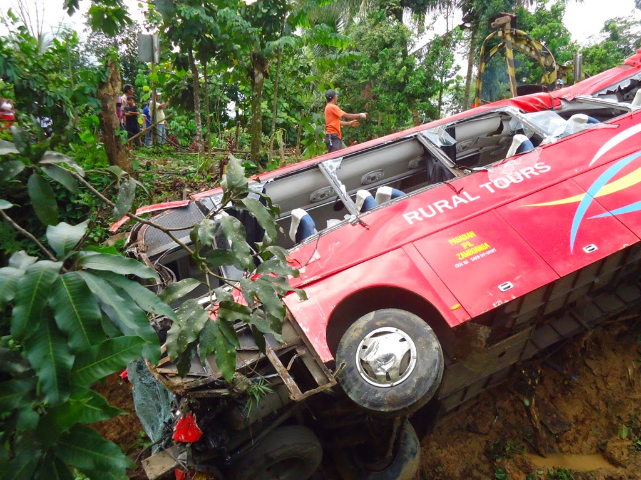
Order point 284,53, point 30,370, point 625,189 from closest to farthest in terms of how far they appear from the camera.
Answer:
point 30,370
point 625,189
point 284,53

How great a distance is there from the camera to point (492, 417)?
486 cm

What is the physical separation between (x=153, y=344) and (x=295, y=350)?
1.72m

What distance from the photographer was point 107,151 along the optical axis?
6.68 meters

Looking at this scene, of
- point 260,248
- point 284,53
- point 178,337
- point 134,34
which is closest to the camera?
point 178,337

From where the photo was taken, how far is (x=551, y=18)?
1451cm

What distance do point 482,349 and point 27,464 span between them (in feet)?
10.2

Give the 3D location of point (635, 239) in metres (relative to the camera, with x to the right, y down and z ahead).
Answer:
(2.38, -0.01, 3.64)

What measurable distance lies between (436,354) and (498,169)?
1.76m

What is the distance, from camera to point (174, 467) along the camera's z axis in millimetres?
3020

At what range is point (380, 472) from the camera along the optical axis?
3.88m

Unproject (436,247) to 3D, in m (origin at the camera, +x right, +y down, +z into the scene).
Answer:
(0.85, 0.05, 3.52)

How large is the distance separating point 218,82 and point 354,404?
7583mm

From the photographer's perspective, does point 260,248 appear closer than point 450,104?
Yes

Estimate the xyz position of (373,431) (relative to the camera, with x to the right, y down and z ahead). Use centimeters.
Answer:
(41, 149, 373)

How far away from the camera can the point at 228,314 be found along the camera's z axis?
74.5 inches

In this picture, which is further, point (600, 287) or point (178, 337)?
point (600, 287)

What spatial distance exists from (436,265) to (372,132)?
10538mm

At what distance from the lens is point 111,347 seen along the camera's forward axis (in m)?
1.33

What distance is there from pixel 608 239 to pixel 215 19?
505cm

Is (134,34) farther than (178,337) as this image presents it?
Yes

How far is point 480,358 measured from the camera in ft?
12.3

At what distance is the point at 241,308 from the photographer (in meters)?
1.93
